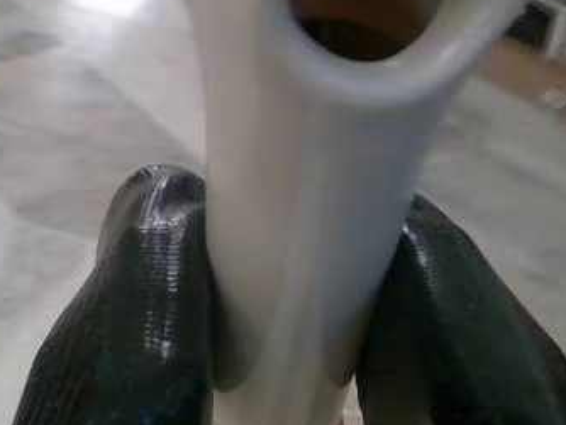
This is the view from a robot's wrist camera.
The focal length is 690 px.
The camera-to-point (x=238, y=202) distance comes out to 0.07m.
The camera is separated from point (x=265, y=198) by 0.06m.
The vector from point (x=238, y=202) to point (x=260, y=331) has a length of 0.02m.
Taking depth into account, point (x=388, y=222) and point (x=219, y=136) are 0.02m apart.
